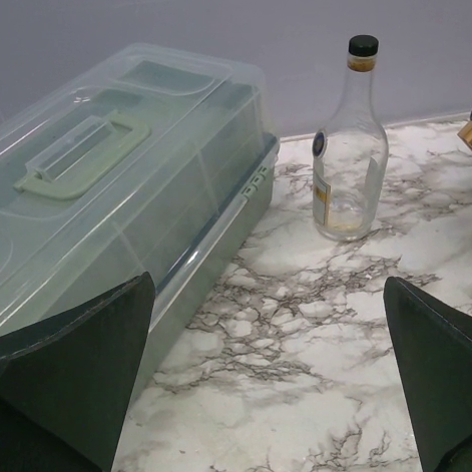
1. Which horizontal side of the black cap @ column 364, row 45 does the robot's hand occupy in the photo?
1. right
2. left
2
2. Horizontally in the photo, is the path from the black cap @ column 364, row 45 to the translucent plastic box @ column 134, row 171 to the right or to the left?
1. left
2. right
1
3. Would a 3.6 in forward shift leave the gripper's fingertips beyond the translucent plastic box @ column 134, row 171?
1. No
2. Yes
1
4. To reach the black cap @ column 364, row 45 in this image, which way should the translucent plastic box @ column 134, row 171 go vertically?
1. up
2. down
1
